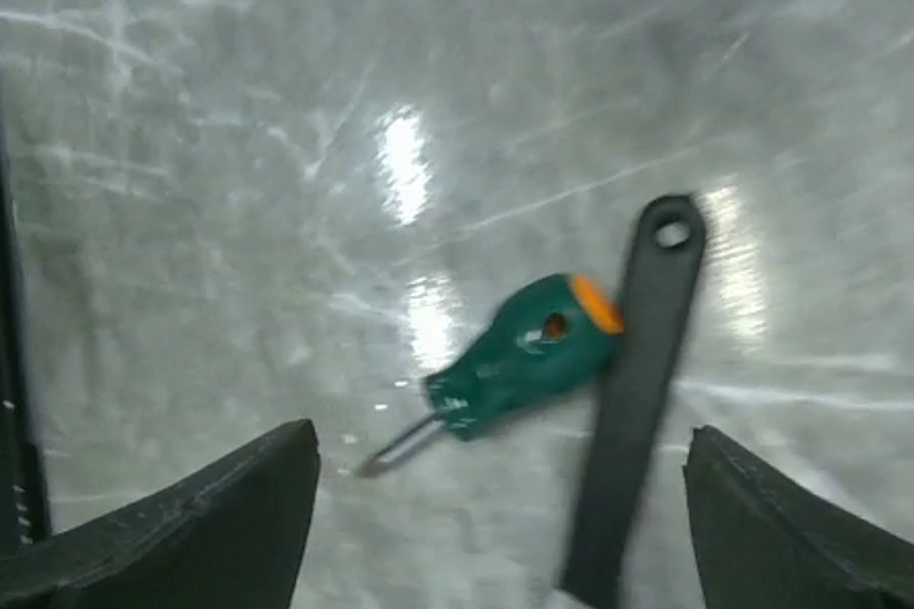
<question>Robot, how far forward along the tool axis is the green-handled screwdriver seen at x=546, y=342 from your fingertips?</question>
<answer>0.069 metres.</answer>
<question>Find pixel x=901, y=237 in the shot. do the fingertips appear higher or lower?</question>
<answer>Lower.</answer>
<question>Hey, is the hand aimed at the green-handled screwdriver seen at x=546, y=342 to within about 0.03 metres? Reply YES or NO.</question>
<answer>NO.</answer>
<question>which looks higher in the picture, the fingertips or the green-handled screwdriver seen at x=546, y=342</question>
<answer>The green-handled screwdriver seen at x=546, y=342.</answer>
